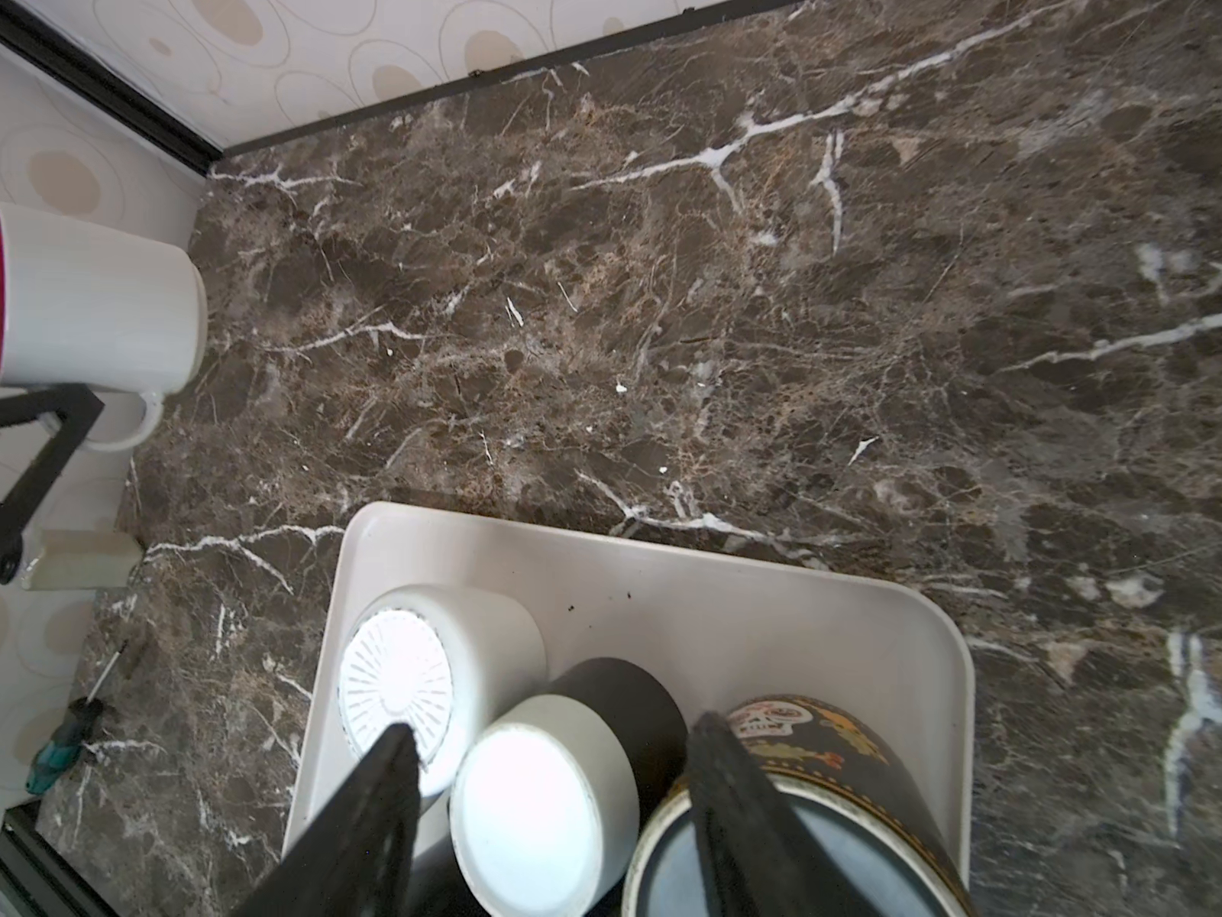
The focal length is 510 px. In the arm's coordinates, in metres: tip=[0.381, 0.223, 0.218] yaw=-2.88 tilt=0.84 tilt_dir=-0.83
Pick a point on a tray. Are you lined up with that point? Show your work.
Tray: pixel (741, 628)
Where the gripper would land if lowered straight down: (723, 648)
Offset right in the image ~ 0.010 m
Offset up in the image ~ 0.010 m
Image right, in the arm's axes = (cos(yaw), sin(yaw)) = (cos(-2.88), sin(-2.88)) = (-0.966, -0.259)
Image up, in the arm's axes = (-sin(yaw), cos(yaw)) = (0.259, -0.966)
Move = offset right * image right + offset up * image up = 0.010 * (-0.966, -0.259) + 0.010 * (0.259, -0.966) = (-0.007, -0.012) m
Target = tip + move = (0.381, 0.223) + (-0.007, -0.012) = (0.374, 0.211) m
Length of the move = sqrt((-0.007)**2 + (-0.012)**2) = 0.014 m
Lined up (within 0.02 m)? 0.014 < 0.02, so yes
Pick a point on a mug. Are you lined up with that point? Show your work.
Mug: pixel (94, 307)
Where the gripper would land if lowered straight down: (723, 648)
Offset right in the image ~ -0.255 m
Offset up in the image ~ 0.154 m
Image right, in the arm's axes = (cos(yaw), sin(yaw)) = (cos(-2.88), sin(-2.88)) = (-0.966, -0.259)
Image up, in the arm's axes = (-sin(yaw), cos(yaw)) = (0.259, -0.966)
Move = offset right * image right + offset up * image up = -0.255 * (-0.966, -0.259) + 0.154 * (0.259, -0.966) = (0.286, -0.083) m
Target = tip + move = (0.381, 0.223) + (0.286, -0.083) = (0.667, 0.140) m
Length of the move = sqrt(0.286**2 + (-0.083)**2) = 0.298 m
Lined up (within 0.02 m)? 0.298 >= 0.02, so no
